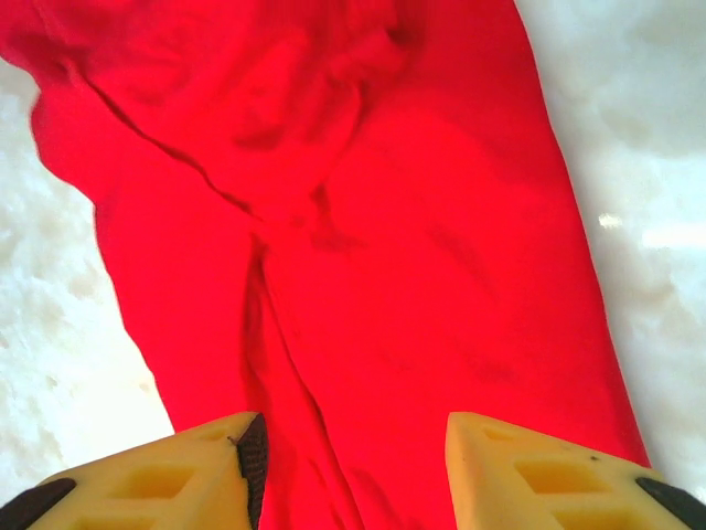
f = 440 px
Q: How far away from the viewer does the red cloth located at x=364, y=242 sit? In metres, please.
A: 0.180 m.
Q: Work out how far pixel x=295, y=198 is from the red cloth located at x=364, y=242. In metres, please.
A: 0.036 m.
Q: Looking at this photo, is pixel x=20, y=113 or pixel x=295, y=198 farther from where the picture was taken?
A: Pixel x=20, y=113.
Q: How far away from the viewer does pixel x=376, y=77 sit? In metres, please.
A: 0.163 m.
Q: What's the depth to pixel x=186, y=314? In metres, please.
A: 0.226 m.
